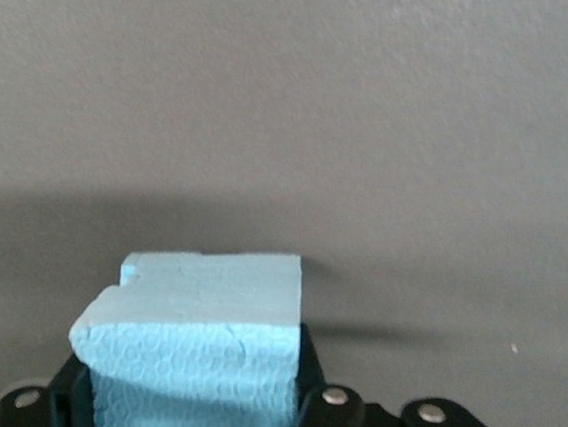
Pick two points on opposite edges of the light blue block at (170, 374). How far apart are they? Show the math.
Real size: about 5.3 cm
Edges: (93, 374), (295, 374)
Size in the image = 295 - 93 = 202 px
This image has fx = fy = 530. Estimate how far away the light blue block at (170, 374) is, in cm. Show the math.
Depth = focal length * real size / size in the image = 530 * 5.3 / 202 = 13.9 cm
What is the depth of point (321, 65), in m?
0.174
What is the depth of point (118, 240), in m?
0.188
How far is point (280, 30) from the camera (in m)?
0.174
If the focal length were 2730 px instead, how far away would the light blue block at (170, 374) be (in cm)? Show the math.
Depth = focal length * real size / size in the image = 2730 * 5.3 / 202 = 71.6 cm
